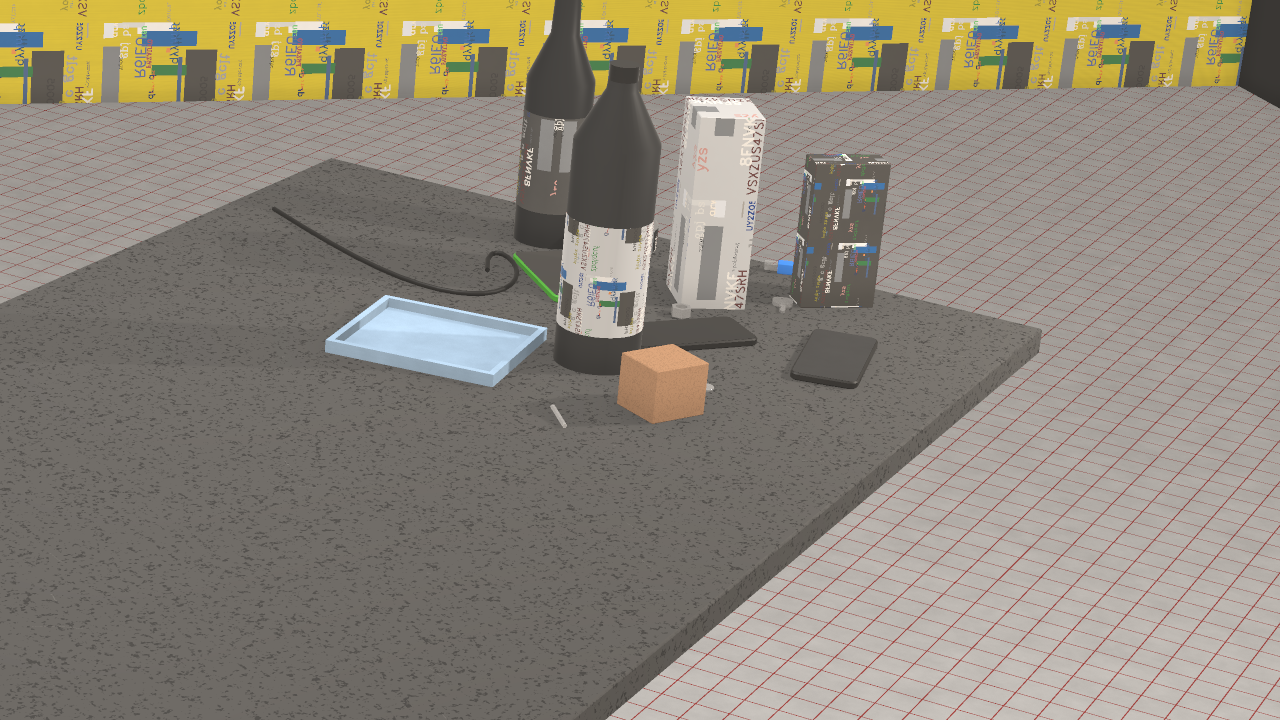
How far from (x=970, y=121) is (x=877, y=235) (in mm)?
3751

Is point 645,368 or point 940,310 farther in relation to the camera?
point 940,310

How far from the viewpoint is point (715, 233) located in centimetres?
349.6

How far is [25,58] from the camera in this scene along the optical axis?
6664mm

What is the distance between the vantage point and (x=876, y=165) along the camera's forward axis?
138.68 inches

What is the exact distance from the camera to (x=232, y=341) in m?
3.30

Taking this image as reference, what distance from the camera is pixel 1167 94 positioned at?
763.1 cm

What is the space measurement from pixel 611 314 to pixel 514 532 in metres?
0.42

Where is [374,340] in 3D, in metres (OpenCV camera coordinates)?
(-0.268, -0.020, 3.331)

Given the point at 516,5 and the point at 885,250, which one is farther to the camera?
the point at 516,5

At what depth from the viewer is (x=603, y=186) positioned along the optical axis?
3.24m

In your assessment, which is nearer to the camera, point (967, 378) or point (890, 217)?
point (967, 378)

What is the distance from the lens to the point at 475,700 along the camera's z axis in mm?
2603

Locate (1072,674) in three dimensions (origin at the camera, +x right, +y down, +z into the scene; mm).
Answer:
(605, 440, 4627)

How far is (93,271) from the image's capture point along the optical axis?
3.45 metres

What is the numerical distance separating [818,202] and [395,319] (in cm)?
47.5

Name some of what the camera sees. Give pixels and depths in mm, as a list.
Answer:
- plug (779, 266): 3656 mm
- nut (681, 310): 3487 mm

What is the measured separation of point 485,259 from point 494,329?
0.22 meters
